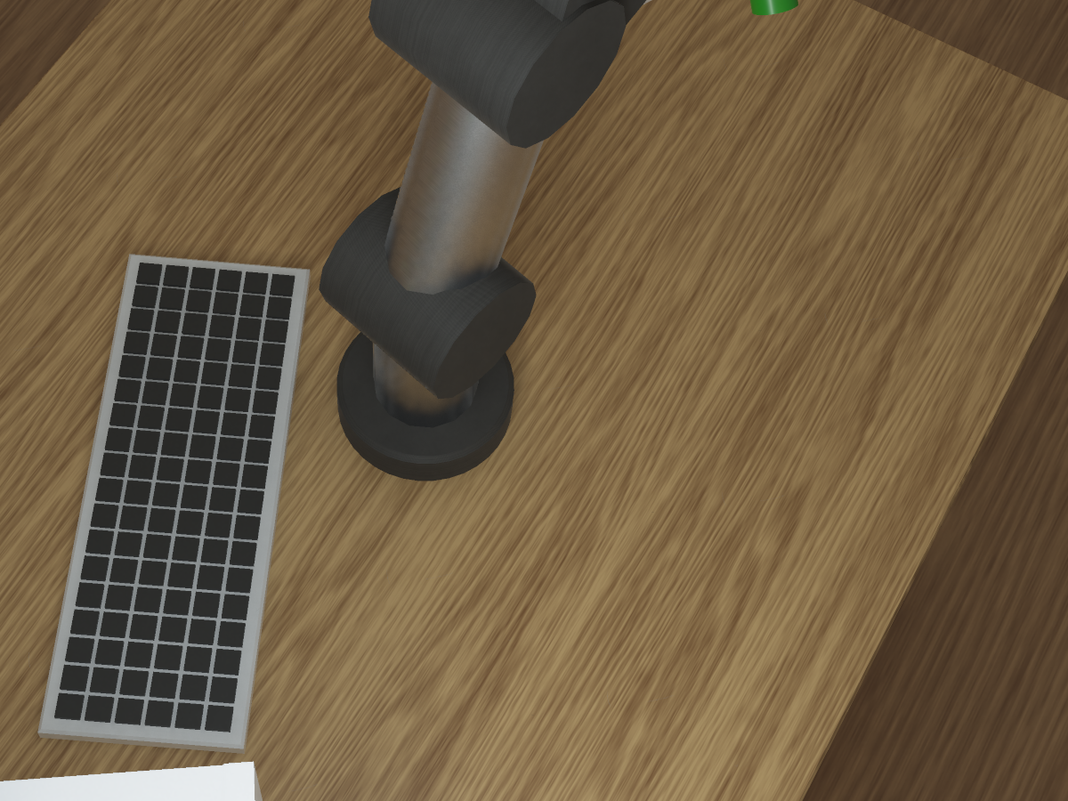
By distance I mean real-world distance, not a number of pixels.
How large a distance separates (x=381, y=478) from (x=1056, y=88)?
1.444 meters

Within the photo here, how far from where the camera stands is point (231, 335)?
1339 millimetres

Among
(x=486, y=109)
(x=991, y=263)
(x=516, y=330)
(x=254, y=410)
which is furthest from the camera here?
(x=991, y=263)

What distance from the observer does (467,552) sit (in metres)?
1.290

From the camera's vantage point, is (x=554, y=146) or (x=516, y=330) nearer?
(x=516, y=330)

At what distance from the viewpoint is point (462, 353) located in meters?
1.173

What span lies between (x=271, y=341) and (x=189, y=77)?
251 mm

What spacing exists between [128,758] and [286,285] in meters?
0.354

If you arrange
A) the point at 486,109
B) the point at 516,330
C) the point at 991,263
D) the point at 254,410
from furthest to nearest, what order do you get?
the point at 991,263, the point at 254,410, the point at 516,330, the point at 486,109

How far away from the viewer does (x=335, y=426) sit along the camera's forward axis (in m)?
1.328

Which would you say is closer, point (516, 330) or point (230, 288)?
point (516, 330)

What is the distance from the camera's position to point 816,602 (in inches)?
50.73

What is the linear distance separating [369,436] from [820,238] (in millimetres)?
383

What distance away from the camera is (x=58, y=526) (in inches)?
50.40

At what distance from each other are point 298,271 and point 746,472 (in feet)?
1.151

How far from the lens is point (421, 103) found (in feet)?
4.796

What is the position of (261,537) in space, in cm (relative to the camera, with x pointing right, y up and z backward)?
(-18.2, -9.1, -127.1)

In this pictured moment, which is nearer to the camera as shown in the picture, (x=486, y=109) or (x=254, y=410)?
(x=486, y=109)

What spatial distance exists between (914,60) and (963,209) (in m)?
0.143

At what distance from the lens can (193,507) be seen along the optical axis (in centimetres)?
127.5

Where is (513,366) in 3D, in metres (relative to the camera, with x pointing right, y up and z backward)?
(-0.015, 0.024, -1.359)

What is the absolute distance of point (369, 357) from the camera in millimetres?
1316

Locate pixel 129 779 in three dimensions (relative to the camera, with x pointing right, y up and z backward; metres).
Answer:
(-0.192, -0.180, -0.905)
